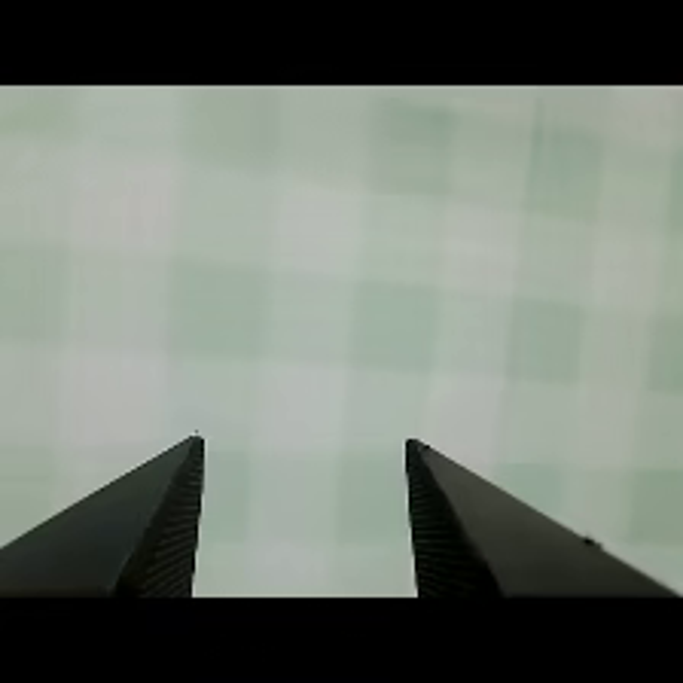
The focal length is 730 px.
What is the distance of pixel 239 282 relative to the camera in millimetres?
307

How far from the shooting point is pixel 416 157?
0.325 meters

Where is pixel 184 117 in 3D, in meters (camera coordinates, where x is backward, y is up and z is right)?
(-0.297, 0.096, -0.054)

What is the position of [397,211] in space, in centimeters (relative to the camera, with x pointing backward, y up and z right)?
(-32.4, 6.3, 3.5)

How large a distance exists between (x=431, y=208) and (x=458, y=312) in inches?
1.92

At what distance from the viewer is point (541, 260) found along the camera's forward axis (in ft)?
1.135

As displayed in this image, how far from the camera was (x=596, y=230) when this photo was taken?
0.353m

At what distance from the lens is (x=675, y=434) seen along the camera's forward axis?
0.375 m

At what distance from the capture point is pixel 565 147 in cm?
34.6

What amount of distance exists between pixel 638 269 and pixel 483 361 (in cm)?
9.5

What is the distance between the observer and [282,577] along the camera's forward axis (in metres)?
0.322

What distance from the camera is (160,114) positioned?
294 millimetres

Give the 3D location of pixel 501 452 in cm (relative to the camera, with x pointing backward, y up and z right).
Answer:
(-34.8, -4.7, 8.7)

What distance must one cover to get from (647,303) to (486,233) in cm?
9.6

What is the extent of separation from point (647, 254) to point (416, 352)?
132 millimetres

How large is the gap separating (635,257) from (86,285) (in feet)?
0.848

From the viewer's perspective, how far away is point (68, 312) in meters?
0.289
